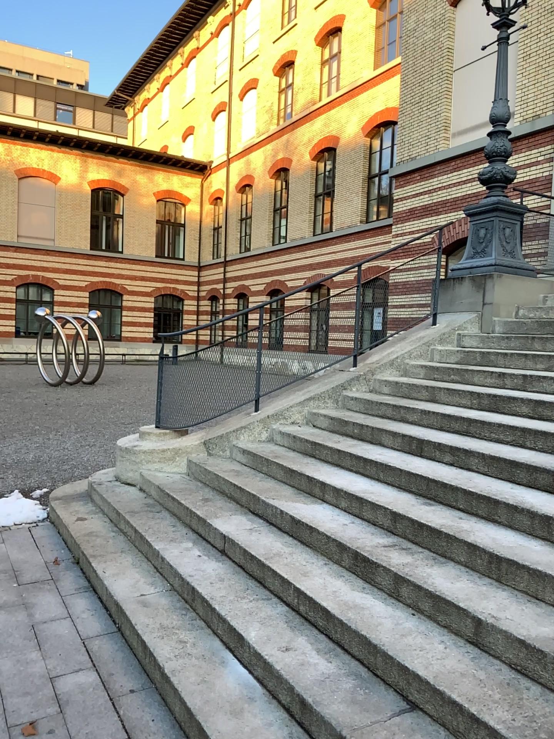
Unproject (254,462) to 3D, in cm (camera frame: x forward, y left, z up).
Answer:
(483, 17, -79)

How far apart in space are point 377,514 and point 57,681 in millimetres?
1862

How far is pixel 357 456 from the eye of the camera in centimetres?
434

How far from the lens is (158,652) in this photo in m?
2.85

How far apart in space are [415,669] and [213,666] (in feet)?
3.12

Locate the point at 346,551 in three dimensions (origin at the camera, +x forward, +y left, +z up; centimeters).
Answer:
(325, -37, -101)

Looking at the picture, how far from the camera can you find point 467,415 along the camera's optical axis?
429cm

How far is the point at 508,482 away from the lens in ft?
11.1

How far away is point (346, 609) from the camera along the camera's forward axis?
2.72 metres

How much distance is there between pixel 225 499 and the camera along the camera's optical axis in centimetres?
445

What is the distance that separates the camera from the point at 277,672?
251 centimetres

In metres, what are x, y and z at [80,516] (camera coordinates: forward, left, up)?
(4.97, 1.58, -1.26)

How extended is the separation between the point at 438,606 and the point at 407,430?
1.82 metres

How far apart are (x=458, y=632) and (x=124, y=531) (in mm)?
2677

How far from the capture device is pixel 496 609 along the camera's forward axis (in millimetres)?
2453

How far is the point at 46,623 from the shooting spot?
342 cm

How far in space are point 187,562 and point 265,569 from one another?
556mm
